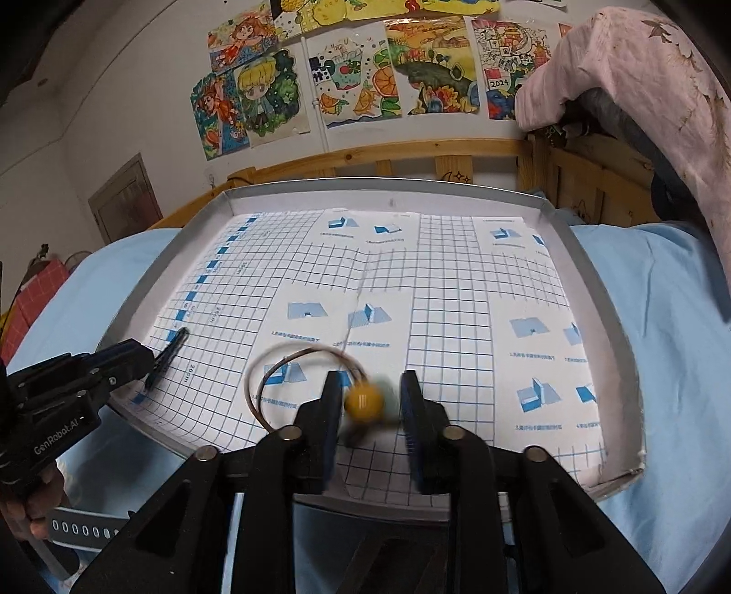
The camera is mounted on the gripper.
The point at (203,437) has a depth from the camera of 0.13 meters.
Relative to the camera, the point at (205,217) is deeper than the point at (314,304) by 0.07 meters.
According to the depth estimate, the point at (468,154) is 0.73 meters from the camera.
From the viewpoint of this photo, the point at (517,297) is 0.18 meters away.
